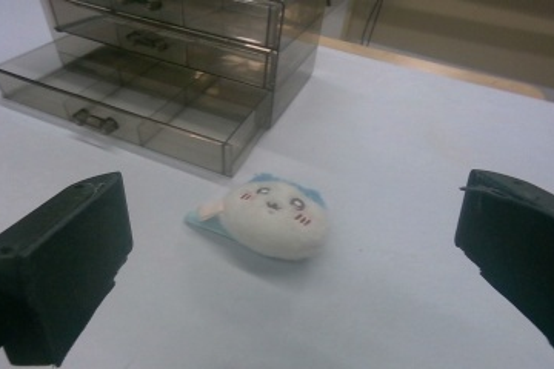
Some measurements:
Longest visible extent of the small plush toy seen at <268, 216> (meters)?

0.062

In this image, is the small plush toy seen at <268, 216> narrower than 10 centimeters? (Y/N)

Y

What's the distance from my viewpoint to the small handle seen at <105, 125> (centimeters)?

25.2

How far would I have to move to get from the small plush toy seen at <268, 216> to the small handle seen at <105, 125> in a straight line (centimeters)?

15.7

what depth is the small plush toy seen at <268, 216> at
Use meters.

0.179

